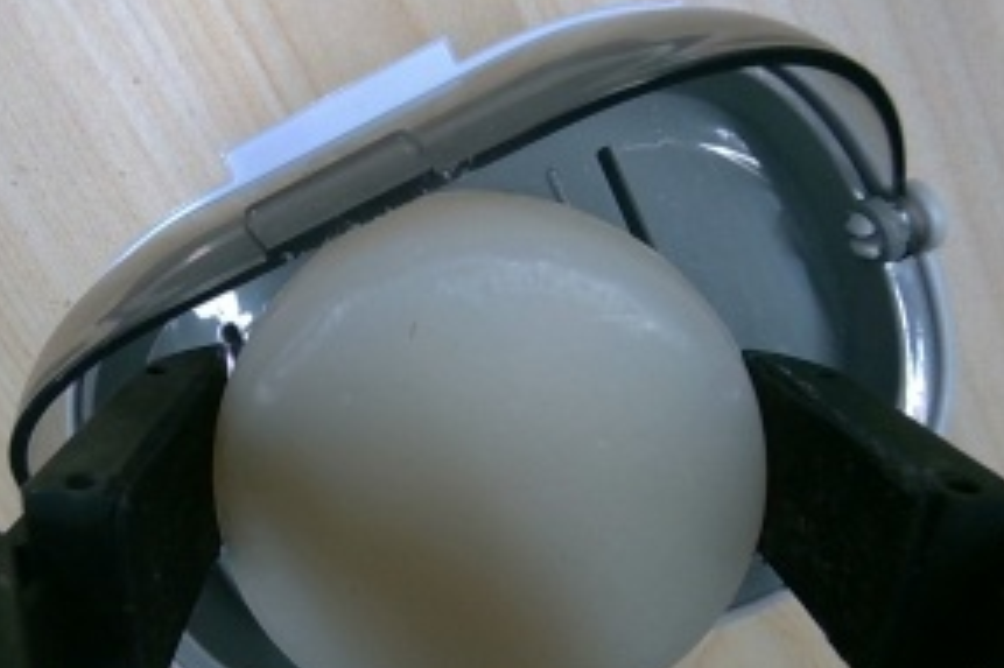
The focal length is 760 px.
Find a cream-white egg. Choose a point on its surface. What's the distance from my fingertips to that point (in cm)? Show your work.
Where the fingertips would meet: at (474, 407), depth ≈ 11.2 cm
Cream-white egg: at (488, 456), depth ≈ 7.5 cm
Forward = object depth - fingertip depth = 7.5 - 11.2 = -3.7 cm
Right of the fingertips ≈ -0.2 cm
Down from the fingertips ≈ 0.2 cm
Straight-line distance = sqrt(forward^2 + right^2 + down^2) = sqrt((-3.7)^2 + (-0.2)^2 + 0.2^2) = 3.7 cm
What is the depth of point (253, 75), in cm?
14.3
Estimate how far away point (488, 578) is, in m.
0.078
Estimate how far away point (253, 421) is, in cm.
7.7
